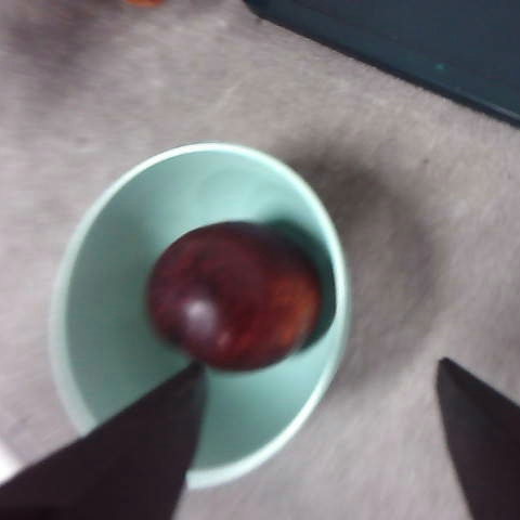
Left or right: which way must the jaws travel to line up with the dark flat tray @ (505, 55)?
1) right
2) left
1)
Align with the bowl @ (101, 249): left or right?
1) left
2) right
1)
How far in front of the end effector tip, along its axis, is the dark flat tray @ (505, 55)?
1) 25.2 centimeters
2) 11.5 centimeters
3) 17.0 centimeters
2)
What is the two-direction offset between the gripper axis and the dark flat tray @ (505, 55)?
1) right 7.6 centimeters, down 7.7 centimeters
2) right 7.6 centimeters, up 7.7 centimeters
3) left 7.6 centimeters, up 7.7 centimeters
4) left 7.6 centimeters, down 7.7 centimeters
2)
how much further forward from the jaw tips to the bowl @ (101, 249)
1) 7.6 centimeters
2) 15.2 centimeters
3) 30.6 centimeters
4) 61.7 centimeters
1)
